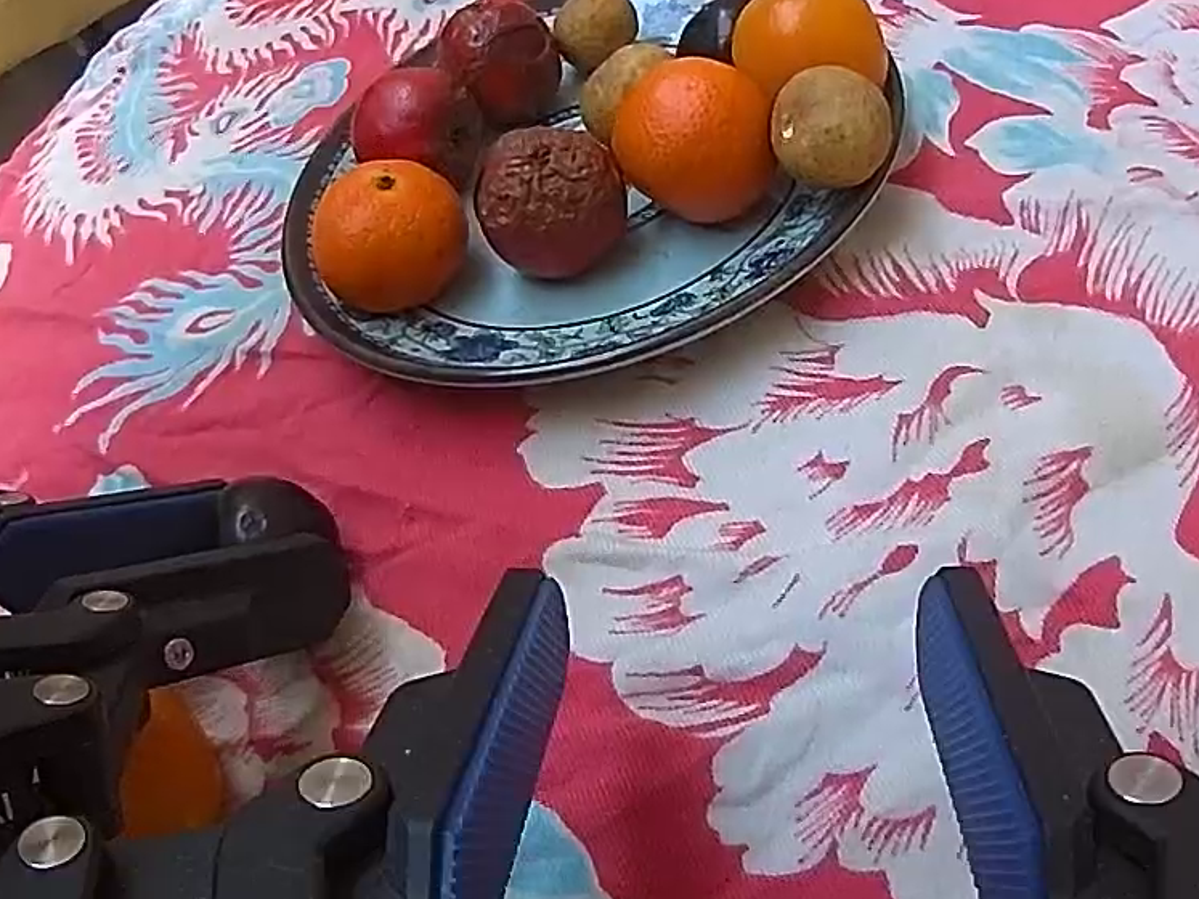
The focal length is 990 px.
**Question:** narrower than 5 cm, the brown round fruit seen at (829,117)?
**Answer:** Yes.

